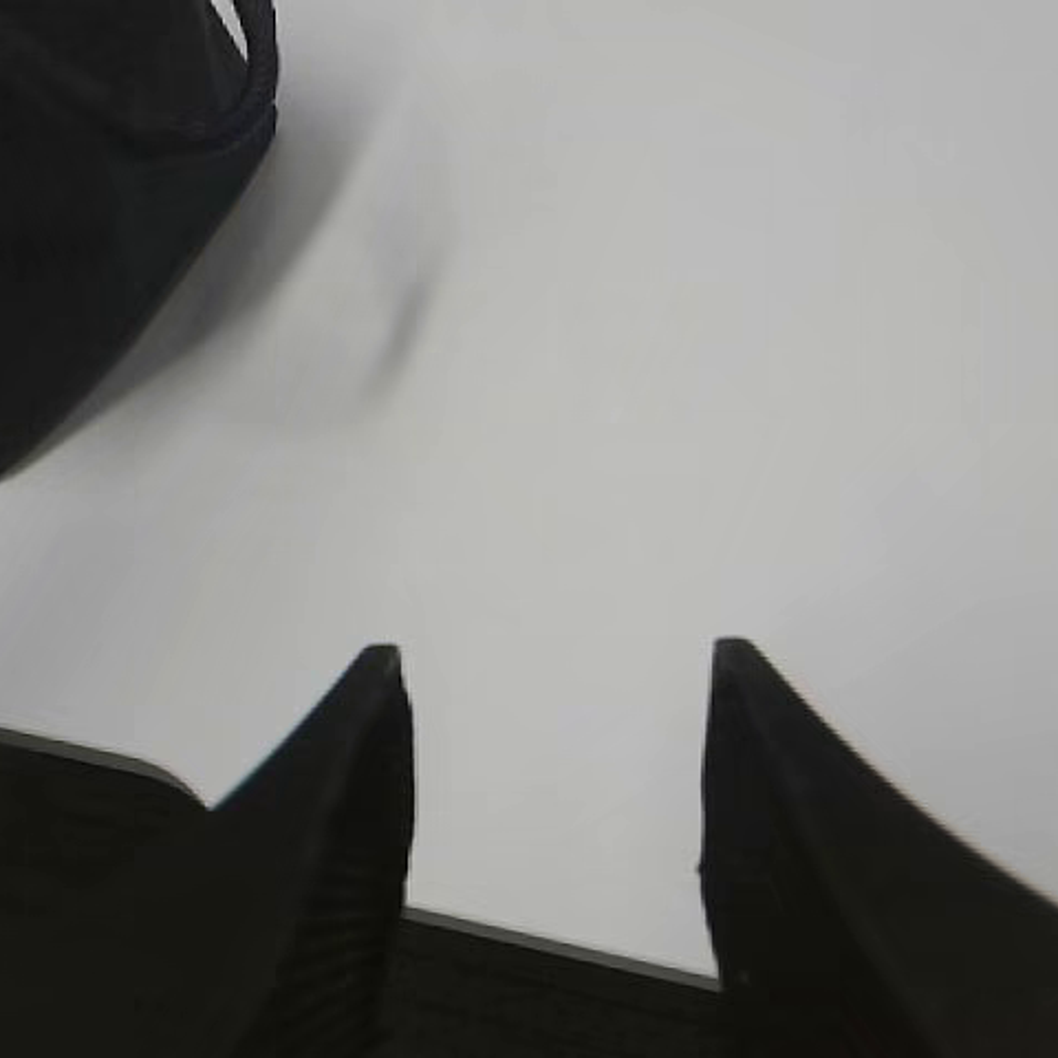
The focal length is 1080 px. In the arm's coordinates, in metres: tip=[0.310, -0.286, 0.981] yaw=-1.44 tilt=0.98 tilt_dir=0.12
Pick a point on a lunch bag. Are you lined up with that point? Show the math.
Lunch bag: pixel (31, 199)
Going straight down, the gripper lands at: (520, 989)
Error right in the picture ≈ -0.171 m
Error up in the picture ≈ 0.246 m
Picture right, in the arm's axes = (cos(yaw), sin(yaw)) = (cos(-1.44), sin(-1.44)) = (0.130, -0.991)
Picture up, in the arm's axes = (-sin(yaw), cos(yaw)) = (0.991, 0.130)
Move = error right · picture right + error up · picture up = -0.171 · (0.130, -0.991) + 0.246 · (0.991, 0.130) = (0.222, 0.201) m
Target = tip + move = (0.310, -0.286) + (0.222, 0.201) = (0.532, -0.085) m
Length of the move = √(0.222² + 0.201²) = 0.299 m
Lined up (within 0.02 m)? 0.299 ≥ 0.02, so no
